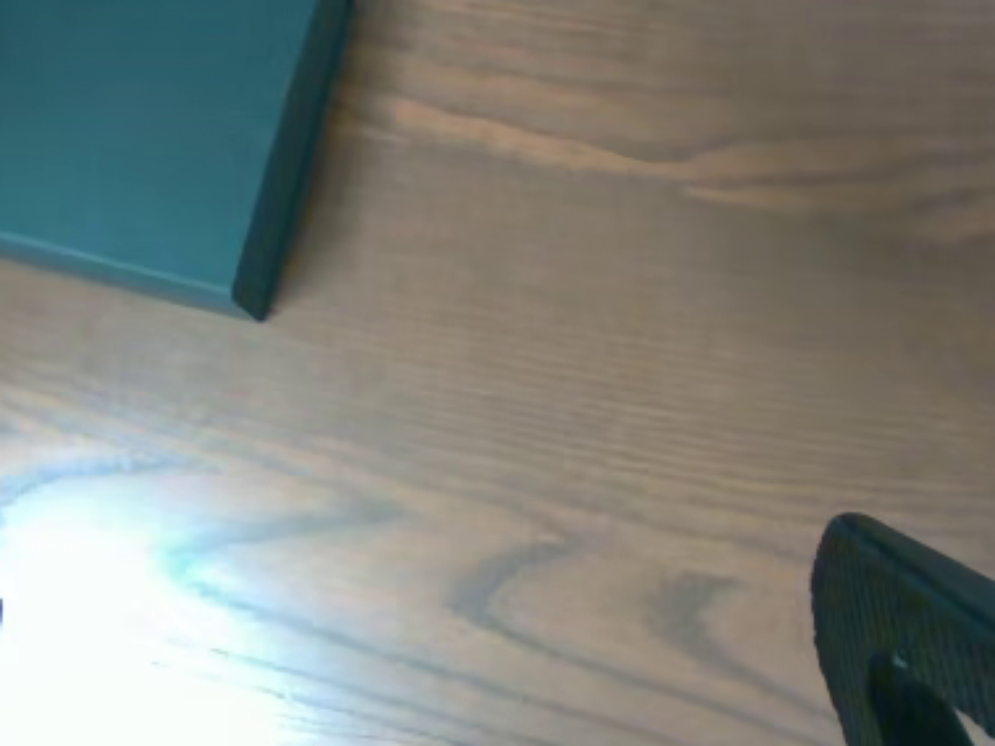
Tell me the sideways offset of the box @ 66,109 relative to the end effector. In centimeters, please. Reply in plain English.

Measured left/right from the fingertips, the box @ 66,109 sits 13.8 centimeters to the left.

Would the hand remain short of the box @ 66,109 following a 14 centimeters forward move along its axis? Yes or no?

Yes.

